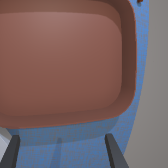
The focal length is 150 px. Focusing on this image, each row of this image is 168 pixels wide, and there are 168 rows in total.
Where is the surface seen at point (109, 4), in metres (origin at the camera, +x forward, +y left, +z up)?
(0.280, -0.060, 0.165)

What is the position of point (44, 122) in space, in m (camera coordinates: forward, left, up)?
(0.242, 0.066, -0.067)

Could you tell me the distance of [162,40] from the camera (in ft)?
3.80

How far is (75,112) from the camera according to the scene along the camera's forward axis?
0.29 meters

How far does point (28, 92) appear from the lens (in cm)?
25.8

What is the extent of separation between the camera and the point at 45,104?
0.27 meters

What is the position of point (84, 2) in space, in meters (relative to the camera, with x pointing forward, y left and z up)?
(0.261, -0.006, 0.161)

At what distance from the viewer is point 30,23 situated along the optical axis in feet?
0.78

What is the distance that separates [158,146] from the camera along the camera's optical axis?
141.7cm

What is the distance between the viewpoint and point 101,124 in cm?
32.8

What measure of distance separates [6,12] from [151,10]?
4.003 feet

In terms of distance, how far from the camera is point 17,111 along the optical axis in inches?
10.16

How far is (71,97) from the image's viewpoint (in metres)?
0.29
